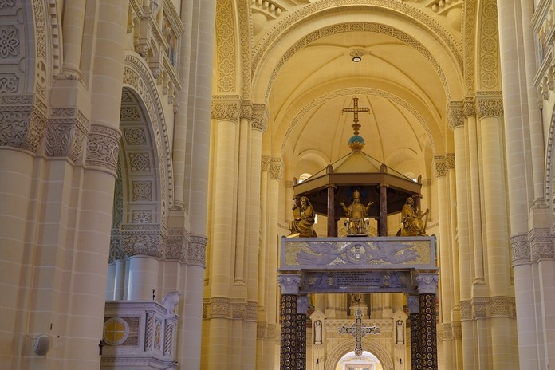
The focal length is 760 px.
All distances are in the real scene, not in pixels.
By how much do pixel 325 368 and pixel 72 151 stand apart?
109 ft

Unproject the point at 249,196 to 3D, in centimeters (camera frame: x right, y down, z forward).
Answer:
(-94, 40, 2558)

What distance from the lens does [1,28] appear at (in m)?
9.79

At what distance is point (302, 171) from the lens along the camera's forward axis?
39898 millimetres

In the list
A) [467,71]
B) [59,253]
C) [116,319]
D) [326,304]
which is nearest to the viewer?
[59,253]

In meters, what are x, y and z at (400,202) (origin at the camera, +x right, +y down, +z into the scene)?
(4.22, 0.61, 25.67)

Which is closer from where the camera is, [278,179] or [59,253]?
[59,253]

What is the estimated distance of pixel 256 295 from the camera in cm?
2574

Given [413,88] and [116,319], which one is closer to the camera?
[116,319]

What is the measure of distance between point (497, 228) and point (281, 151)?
13.0 meters

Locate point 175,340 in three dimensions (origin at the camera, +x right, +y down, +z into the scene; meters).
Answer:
(-2.05, 3.14, 15.20)

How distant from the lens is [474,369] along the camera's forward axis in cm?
2215

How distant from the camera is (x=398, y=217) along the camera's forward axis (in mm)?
42823

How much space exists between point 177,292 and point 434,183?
24.9 metres

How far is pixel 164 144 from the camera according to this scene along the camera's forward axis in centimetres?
1532

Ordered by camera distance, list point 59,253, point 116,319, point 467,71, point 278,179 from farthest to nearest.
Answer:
point 278,179, point 467,71, point 116,319, point 59,253

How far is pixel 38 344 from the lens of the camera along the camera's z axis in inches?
360

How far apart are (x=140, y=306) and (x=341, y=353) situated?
31.0 meters

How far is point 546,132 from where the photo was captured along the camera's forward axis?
589 inches

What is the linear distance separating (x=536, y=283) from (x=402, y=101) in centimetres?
1982

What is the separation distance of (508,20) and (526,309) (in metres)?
6.89

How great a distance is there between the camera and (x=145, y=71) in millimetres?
14016
